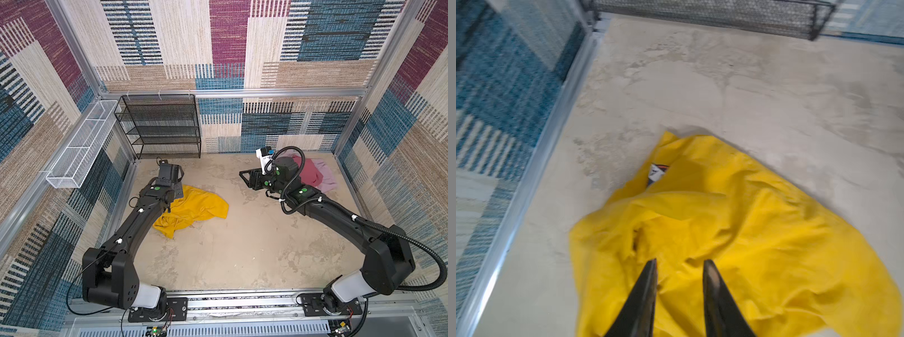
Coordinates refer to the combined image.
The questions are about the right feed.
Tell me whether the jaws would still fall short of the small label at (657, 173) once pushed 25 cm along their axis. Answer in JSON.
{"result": false}
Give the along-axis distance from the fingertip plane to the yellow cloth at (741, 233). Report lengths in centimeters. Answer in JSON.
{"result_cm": 9.7}
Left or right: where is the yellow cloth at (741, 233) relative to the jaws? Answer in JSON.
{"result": "right"}
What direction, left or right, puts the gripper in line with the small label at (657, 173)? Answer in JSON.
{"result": "left"}
